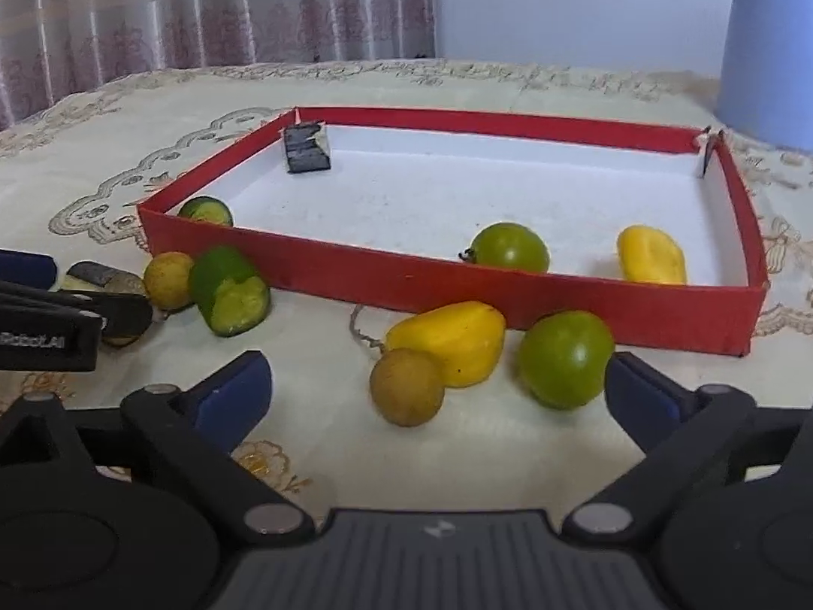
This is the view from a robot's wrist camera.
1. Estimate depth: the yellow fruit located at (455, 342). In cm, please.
19.8 centimeters
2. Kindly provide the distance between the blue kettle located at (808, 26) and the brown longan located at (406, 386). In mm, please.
446 millimeters
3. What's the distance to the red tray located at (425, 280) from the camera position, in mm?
230 millimeters
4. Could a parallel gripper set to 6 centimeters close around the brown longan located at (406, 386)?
Yes
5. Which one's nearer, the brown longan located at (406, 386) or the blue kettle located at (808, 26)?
The brown longan
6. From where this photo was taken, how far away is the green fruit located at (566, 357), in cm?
18.2 centimeters
